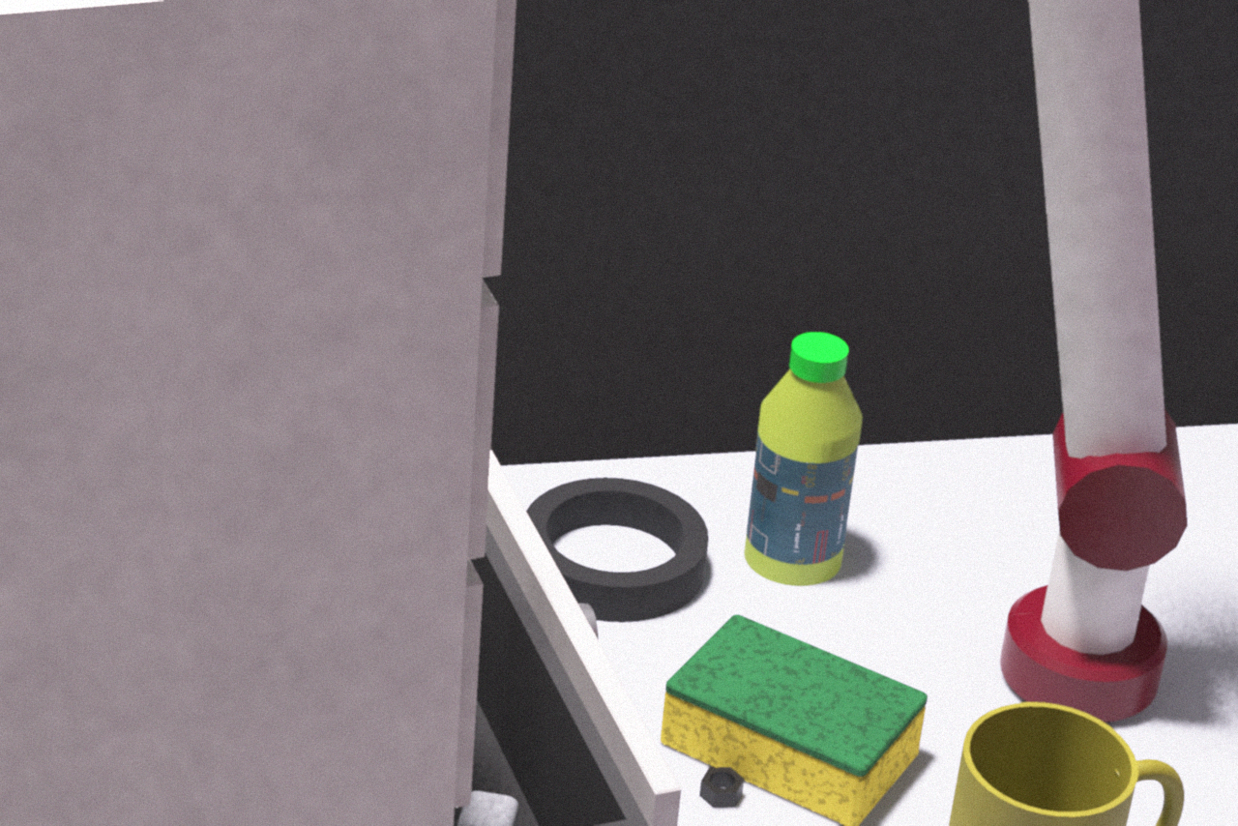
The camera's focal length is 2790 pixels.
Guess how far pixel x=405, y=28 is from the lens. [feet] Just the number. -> 3.1
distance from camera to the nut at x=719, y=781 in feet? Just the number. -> 4.6
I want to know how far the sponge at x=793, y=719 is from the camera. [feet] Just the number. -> 4.5
